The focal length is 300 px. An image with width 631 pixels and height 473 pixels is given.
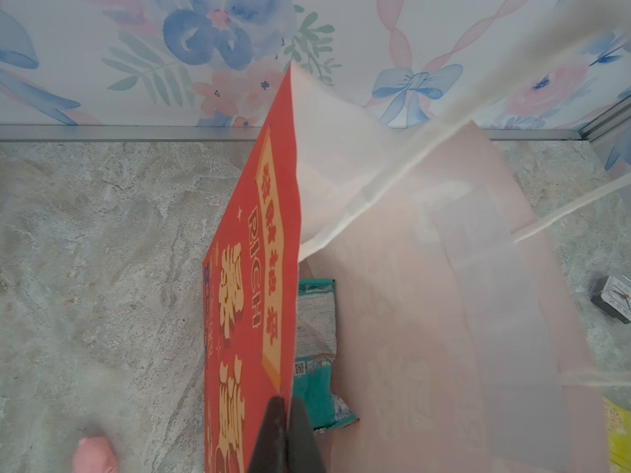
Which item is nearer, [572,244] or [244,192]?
[244,192]

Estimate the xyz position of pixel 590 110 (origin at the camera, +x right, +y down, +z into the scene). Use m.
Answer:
(0.567, -0.245, 0.676)

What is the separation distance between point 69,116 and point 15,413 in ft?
1.09

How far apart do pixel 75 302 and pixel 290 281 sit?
1.106ft

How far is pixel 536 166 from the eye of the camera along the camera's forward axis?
2.014 feet

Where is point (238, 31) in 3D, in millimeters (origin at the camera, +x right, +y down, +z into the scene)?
(-91, -222, 342)

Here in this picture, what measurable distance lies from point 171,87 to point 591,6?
578 millimetres

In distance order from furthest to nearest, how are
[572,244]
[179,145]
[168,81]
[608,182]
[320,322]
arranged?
[608,182], [572,244], [179,145], [168,81], [320,322]

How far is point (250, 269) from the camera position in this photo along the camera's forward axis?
4.66 inches

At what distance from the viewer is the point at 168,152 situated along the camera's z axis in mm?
397

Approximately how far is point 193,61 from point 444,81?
38.3 cm

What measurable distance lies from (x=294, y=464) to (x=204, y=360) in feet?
0.95

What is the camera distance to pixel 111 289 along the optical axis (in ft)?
1.04

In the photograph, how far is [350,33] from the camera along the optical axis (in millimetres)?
384

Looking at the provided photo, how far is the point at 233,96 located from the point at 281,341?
408 millimetres

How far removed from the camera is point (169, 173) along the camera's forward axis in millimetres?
387

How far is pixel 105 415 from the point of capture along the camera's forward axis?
27.5cm

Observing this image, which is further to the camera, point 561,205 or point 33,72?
point 561,205

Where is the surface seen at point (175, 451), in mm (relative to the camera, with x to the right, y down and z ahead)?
(-141, 201, 283)

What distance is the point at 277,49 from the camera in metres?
0.37

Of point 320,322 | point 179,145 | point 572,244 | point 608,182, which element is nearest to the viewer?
point 320,322

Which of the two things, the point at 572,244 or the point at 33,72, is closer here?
the point at 33,72

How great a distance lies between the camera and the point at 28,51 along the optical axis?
0.978 ft
